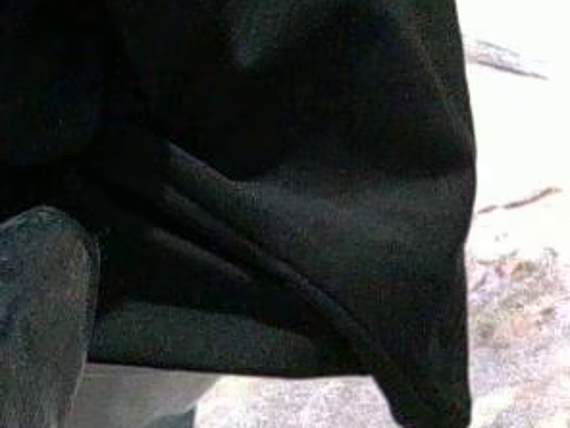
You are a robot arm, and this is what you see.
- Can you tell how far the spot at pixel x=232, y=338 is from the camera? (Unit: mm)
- around 255 mm
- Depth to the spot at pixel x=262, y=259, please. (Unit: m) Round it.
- around 0.25 m
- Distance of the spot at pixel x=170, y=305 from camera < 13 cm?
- no
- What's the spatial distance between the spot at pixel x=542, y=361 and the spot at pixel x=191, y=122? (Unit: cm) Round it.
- around 91 cm
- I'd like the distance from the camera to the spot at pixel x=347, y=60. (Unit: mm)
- around 268 mm
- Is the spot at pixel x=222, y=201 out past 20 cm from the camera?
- yes
